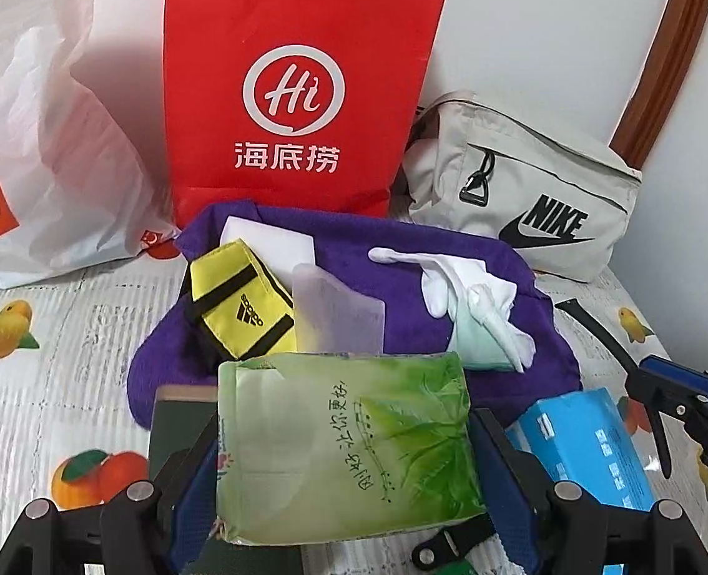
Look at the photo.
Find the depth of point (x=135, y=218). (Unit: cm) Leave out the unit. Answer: 32.0
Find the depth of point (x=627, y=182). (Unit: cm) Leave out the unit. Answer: 42.5
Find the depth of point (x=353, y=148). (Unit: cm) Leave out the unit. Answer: 34.1
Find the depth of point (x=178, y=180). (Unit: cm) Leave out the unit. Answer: 33.6
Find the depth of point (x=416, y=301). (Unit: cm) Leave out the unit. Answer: 36.5
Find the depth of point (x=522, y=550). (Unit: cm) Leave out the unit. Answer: 6.2
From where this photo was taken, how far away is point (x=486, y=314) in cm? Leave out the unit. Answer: 31.6
